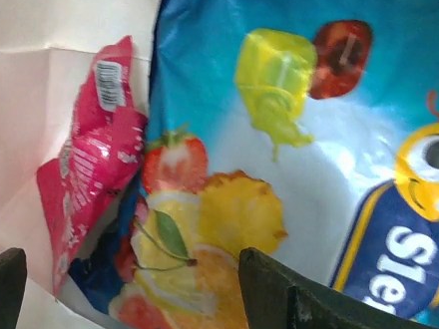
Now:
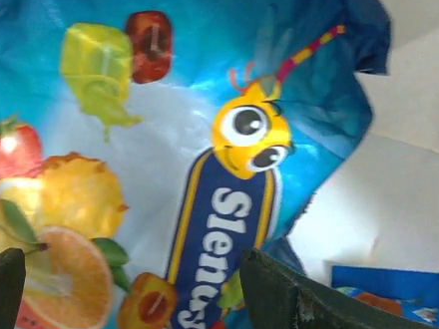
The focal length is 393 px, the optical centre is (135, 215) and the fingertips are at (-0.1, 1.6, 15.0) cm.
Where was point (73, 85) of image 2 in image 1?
[246, 96]
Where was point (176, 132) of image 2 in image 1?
[351, 156]
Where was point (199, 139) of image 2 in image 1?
[378, 167]
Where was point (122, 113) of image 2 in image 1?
[293, 131]
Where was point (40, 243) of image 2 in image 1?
[190, 259]
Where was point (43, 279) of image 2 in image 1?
[185, 295]
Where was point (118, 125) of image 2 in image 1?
[288, 144]
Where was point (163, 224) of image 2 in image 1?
[323, 258]
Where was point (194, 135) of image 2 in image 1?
[372, 162]
